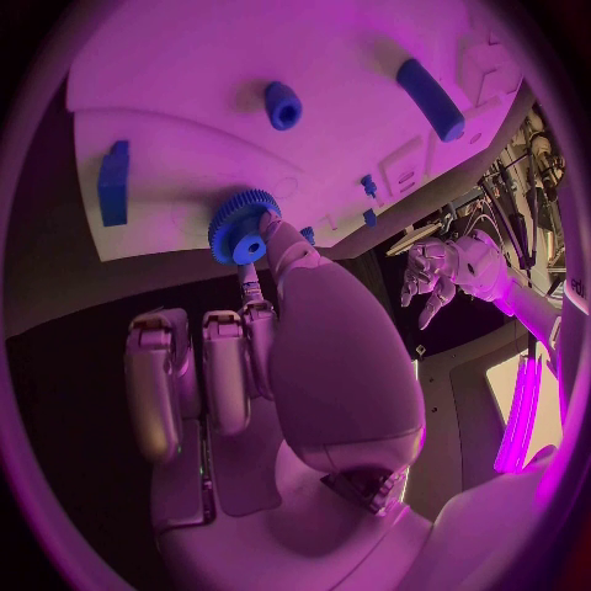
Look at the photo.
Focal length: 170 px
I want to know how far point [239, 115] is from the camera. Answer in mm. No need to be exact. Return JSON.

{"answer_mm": 60}

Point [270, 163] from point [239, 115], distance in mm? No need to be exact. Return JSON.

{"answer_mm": 42}

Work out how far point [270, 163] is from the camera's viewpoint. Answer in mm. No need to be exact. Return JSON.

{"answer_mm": 100}

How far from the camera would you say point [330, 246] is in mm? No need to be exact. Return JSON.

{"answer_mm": 378}

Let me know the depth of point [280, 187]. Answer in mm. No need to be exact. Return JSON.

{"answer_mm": 130}

